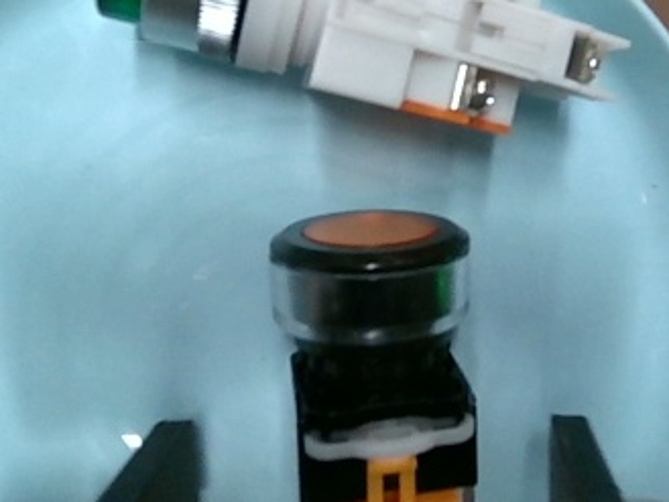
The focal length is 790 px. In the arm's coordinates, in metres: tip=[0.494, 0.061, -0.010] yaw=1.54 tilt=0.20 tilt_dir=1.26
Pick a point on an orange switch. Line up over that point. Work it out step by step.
Orange switch: at (373, 415)
Spot straight below the gripper: (376, 450)
Offset right in the image ~ -0.005 m
Offset up in the image ~ 0.026 m
Image right, in the arm's axes = (cos(yaw), sin(yaw)) = (cos(1.54), sin(1.54)) = (0.031, 1.000)
Image up, in the arm's axes = (-sin(yaw), cos(yaw)) = (-1.000, 0.031)
Move = offset right * image right + offset up * image up = -0.005 * (0.031, 1.000) + 0.026 * (-1.000, 0.031) = (-0.026, -0.004) m
Goal = tip + move = (0.494, 0.061) + (-0.026, -0.004) = (0.468, 0.057) m
Length of the move = sqrt((-0.026)**2 + (-0.004)**2) = 0.026 m
Lined up before the move (within 0.02 m)? 0.026 >= 0.02, so no
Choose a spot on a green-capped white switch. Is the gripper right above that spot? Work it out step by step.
Green-capped white switch: at (348, 5)
Spot straight below the gripper: (376, 450)
Offset right in the image ~ -0.006 m
Offset up in the image ~ 0.090 m
Image right, in the arm's axes = (cos(yaw), sin(yaw)) = (cos(1.54), sin(1.54)) = (0.031, 1.000)
Image up, in the arm's axes = (-sin(yaw), cos(yaw)) = (-1.000, 0.031)
Move = offset right * image right + offset up * image up = -0.006 * (0.031, 1.000) + 0.090 * (-1.000, 0.031) = (-0.090, -0.003) m
Goal = tip + move = (0.494, 0.061) + (-0.090, -0.003) = (0.404, 0.058) m
Length of the move = sqrt((-0.090)**2 + (-0.003)**2) = 0.090 m
Lined up (within 0.02 m)? 0.090 >= 0.02, so no
